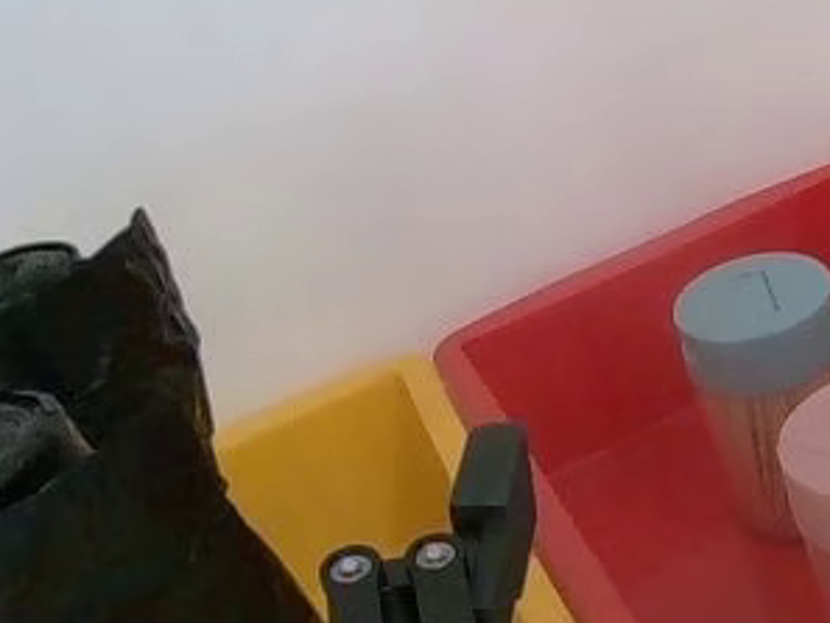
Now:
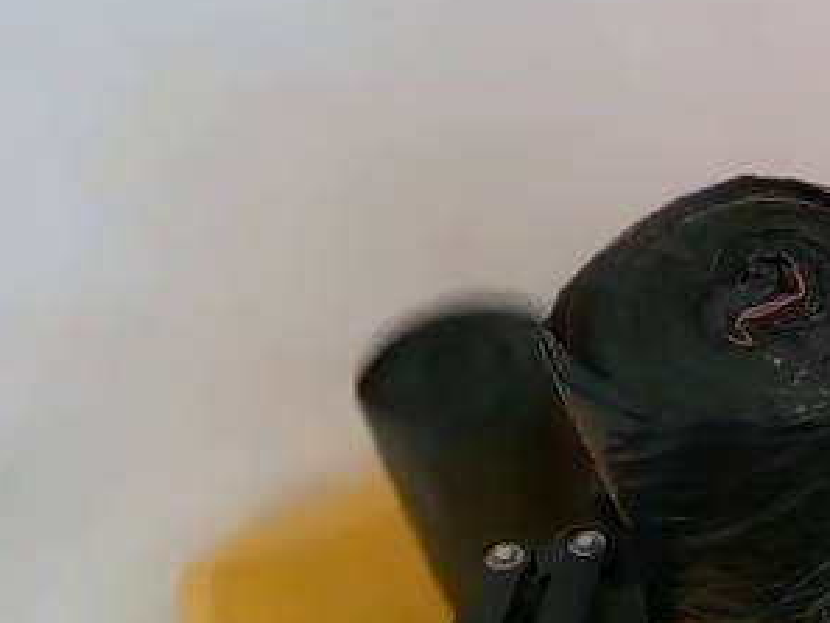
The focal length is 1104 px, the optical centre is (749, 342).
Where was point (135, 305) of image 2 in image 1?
out of view
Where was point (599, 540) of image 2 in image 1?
on the gripper
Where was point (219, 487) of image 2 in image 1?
out of view
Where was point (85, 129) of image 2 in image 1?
out of view
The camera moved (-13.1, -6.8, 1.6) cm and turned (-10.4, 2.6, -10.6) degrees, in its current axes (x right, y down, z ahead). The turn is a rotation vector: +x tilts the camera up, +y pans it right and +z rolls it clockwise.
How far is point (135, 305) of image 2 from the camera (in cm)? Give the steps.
Same point in image 1: out of view, so can't triangulate
Depth: about 28.7 cm
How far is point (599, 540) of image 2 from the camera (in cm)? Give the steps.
Same point in image 1: it moves with the camera, so can't triangulate
Depth: about 15.8 cm
